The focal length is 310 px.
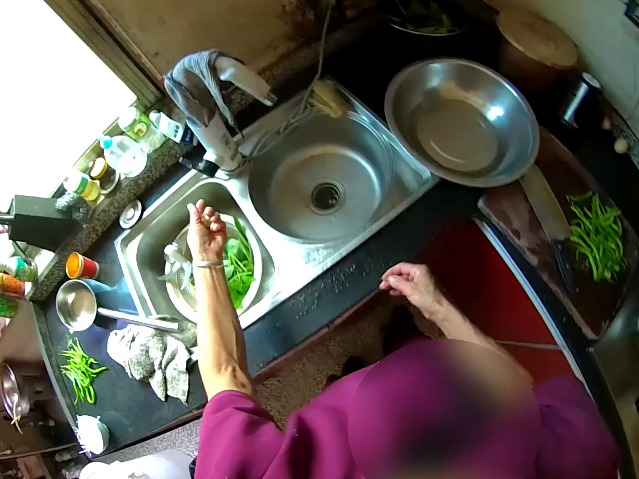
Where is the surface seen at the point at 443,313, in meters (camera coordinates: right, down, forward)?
(0.200, 0.118, 0.454)

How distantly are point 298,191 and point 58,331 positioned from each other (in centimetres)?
93.0

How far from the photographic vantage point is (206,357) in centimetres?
39.3

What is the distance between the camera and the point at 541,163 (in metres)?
0.54

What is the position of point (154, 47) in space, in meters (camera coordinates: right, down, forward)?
(-0.338, -0.397, 0.473)

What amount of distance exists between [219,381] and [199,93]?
431 mm

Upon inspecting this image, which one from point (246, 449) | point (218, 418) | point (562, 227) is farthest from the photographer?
point (562, 227)

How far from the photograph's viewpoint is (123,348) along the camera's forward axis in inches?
22.98

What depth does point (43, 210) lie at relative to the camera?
561 mm

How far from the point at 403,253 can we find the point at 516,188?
0.935 feet

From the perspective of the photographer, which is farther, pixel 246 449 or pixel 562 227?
pixel 562 227

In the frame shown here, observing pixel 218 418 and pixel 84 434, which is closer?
pixel 218 418

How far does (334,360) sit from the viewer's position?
1.32 m

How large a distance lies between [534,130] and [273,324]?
69.5cm

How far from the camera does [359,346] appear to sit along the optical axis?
4.351ft

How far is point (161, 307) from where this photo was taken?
2.325ft

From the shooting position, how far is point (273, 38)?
628 millimetres

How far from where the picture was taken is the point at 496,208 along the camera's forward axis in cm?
55.1

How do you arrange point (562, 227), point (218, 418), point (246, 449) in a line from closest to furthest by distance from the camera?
point (246, 449) → point (218, 418) → point (562, 227)

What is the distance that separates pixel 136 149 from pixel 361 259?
61.5 cm

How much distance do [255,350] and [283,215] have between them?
15.20 inches

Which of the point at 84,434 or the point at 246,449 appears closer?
the point at 246,449

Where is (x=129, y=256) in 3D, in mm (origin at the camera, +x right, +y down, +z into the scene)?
(-516, 48, 721)
